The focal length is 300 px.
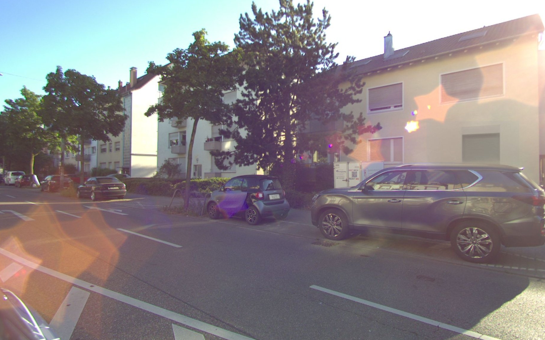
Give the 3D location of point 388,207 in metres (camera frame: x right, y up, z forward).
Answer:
(2.48, -0.77, 6.44)

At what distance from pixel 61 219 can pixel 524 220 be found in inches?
483

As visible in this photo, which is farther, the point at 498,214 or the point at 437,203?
the point at 437,203

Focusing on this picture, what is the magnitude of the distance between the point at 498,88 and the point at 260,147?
1189 centimetres

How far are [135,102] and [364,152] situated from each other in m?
32.4

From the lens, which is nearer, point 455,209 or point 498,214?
point 498,214

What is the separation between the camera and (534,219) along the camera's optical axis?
5.00 meters

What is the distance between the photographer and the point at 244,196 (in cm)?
950

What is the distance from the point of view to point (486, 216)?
5.40 m

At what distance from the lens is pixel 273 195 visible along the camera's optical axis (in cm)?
960

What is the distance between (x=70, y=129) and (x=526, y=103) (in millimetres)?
27092

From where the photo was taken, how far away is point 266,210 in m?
9.23

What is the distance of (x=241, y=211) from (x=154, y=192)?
45.9 ft

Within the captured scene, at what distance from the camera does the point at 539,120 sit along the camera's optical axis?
1362cm

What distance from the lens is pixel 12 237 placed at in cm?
672

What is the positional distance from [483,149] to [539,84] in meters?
3.46

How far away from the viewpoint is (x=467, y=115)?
15.4 meters

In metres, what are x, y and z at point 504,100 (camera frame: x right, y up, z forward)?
(11.04, 3.22, 14.43)

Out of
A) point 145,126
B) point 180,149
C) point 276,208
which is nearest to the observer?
point 276,208

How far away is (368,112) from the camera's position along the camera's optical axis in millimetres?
18746

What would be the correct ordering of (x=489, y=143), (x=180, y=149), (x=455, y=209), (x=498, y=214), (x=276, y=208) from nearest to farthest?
(x=498, y=214), (x=455, y=209), (x=276, y=208), (x=489, y=143), (x=180, y=149)

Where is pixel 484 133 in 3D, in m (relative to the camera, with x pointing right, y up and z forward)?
(10.49, 1.76, 14.99)

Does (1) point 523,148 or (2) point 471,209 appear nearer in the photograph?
(2) point 471,209
